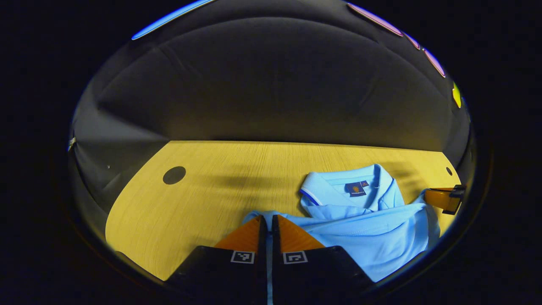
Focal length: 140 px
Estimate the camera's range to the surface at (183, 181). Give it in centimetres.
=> 19.6 centimetres
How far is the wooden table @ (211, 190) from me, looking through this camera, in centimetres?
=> 18.6 centimetres
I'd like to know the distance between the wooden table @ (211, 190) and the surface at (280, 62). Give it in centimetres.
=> 22.8 centimetres
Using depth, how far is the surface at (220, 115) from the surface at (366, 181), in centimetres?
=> 28.2 centimetres
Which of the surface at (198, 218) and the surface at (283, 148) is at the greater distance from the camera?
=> the surface at (283, 148)
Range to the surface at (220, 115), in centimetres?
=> 21.2 centimetres
